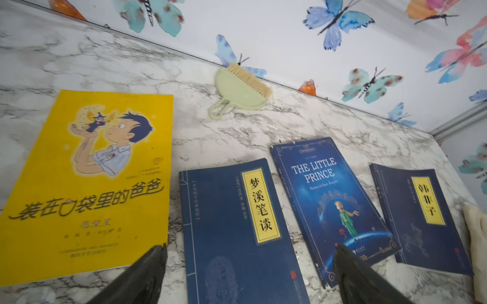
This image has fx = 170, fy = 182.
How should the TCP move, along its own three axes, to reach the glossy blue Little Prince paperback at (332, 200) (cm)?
14.6 right, 10.6 down and 15.8 forward
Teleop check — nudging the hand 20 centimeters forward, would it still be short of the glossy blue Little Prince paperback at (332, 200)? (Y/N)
N
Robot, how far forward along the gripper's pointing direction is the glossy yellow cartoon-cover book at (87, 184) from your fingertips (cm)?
8.6
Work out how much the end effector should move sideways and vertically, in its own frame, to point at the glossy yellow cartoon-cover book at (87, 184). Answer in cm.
16.8 left and 2.2 down
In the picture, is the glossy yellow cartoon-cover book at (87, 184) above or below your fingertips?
above
